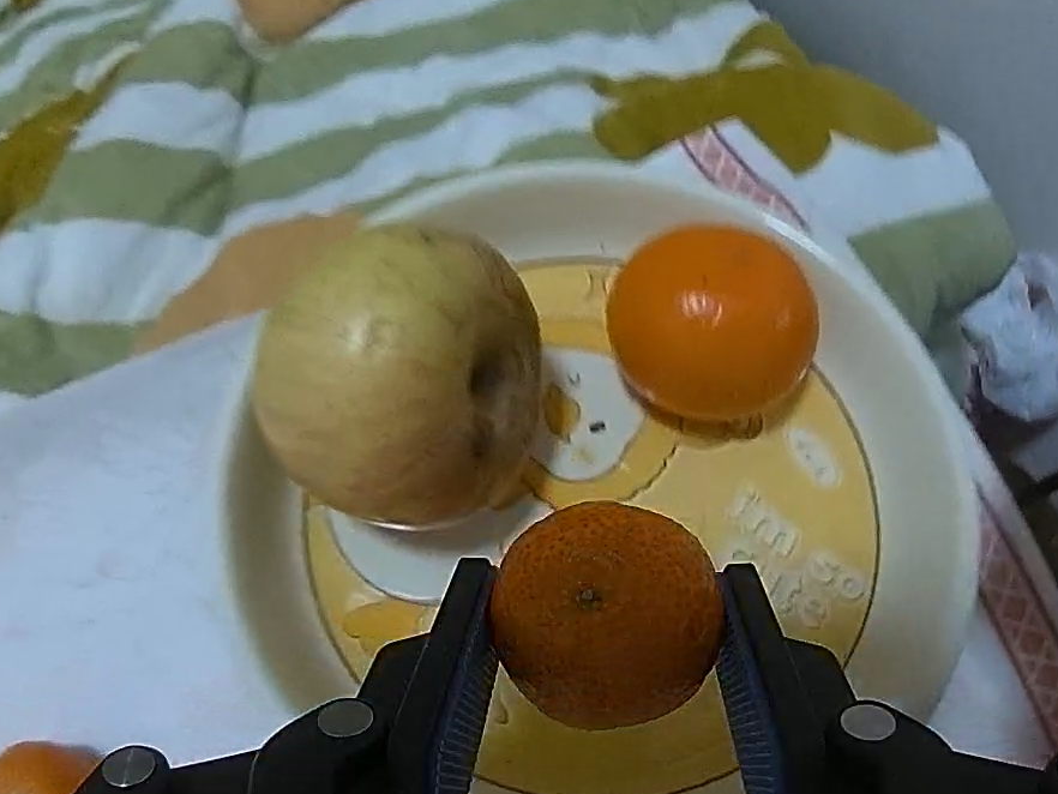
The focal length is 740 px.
Prompt: What would you say the width of the pitted skin is? (in inches) Number only.
Response: 1.3

Prompt: Measure the width of the bright orange tangerine from the image. (in inches) Number only.
Response: 2.3

Prompt: Estimate the camera's range to the bright orange tangerine. (in inches) Number only.
Response: 7.3

Prompt: Which is farther from the spot the photo was taken from, the pale yellow-green apple or the pitted skin?
Response: pale yellow-green apple

